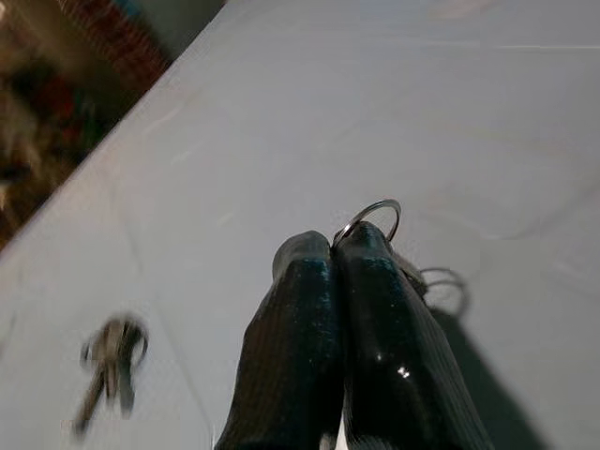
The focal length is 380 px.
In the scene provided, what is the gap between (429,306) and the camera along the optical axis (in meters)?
0.118

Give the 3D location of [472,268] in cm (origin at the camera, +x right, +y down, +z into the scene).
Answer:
(5.4, 1.5, 12.0)

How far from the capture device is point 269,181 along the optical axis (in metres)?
0.212

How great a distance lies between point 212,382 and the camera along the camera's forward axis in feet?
0.455

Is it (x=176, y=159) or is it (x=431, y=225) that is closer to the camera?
(x=431, y=225)

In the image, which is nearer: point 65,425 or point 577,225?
point 577,225

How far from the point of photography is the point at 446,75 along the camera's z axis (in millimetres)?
202

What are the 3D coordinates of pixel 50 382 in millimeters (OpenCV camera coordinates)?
(-120, 77, 183)

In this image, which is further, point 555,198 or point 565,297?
point 555,198

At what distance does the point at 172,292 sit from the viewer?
18.5cm

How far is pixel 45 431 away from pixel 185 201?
0.136m

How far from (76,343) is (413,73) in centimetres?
23.4

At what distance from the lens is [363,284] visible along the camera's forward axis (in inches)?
2.72

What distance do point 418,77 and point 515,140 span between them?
8.4cm

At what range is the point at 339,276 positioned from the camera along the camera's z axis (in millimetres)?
77

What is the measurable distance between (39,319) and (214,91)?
0.820 ft

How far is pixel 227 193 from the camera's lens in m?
0.225

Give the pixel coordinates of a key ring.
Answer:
(374, 212)
